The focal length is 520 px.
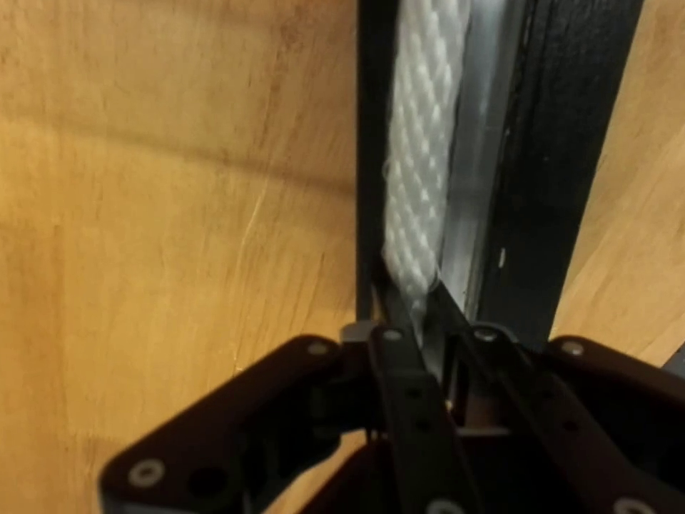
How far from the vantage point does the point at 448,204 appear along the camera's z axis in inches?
6.30

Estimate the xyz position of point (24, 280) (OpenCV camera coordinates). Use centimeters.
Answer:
(-15.3, 1.1, 24.5)

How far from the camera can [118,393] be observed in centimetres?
28.9

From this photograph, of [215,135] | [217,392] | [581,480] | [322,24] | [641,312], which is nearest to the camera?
[581,480]

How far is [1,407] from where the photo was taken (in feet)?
0.971

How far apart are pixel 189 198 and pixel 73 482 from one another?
0.782ft

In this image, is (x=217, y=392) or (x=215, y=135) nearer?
(x=217, y=392)

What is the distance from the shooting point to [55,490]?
343 millimetres

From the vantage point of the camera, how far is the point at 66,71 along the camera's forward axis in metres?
0.191

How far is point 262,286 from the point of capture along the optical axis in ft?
0.810

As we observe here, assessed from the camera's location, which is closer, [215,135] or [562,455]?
[562,455]

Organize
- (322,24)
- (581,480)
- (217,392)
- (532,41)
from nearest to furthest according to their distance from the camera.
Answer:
(581,480)
(217,392)
(532,41)
(322,24)

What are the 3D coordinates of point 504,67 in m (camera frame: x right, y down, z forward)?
(0.043, -0.050, 0.141)

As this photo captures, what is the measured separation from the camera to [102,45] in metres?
0.186

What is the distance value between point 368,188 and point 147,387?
196mm

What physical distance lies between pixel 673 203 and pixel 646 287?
0.143 ft

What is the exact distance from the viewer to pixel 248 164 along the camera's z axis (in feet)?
0.695

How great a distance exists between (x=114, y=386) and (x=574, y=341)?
0.248m

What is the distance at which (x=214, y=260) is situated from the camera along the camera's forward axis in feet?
0.782

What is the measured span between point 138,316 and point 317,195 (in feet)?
0.371

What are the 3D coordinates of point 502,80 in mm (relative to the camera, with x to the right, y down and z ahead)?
(43, -47, 143)

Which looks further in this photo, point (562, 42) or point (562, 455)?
point (562, 42)

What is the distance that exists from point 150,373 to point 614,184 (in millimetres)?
242
